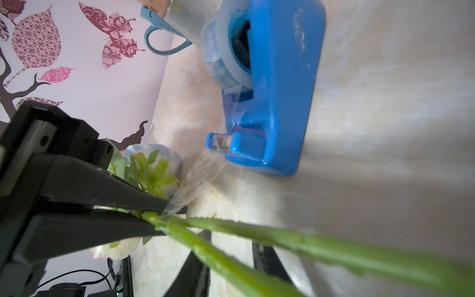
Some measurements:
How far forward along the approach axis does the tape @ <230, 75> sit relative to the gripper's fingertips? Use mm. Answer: 45 mm
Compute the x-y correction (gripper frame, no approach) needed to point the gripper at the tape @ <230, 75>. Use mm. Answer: 2 mm left / 77 mm up
